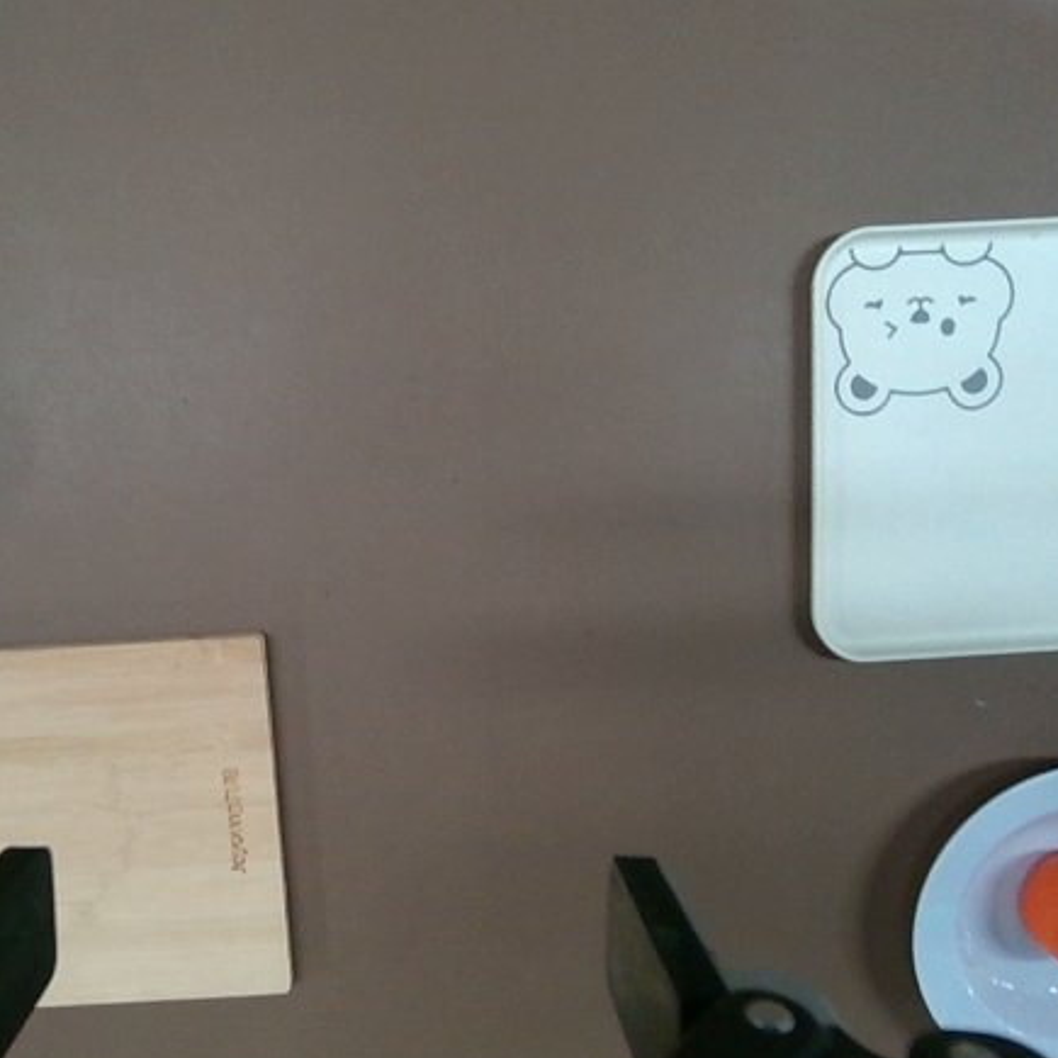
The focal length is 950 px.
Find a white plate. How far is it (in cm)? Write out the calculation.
Pixel: (986, 353)
Endpoints: (987, 224), (987, 653)
Apparent span = 653 - 224 = 429 px
Physical span ~ 26.7 cm
Depth = focal length * physical span / apparent span = 950 * 26.7 / 429 = 59.1 cm
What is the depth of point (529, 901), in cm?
62.1
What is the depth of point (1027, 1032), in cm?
62.7
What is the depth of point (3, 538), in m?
0.587
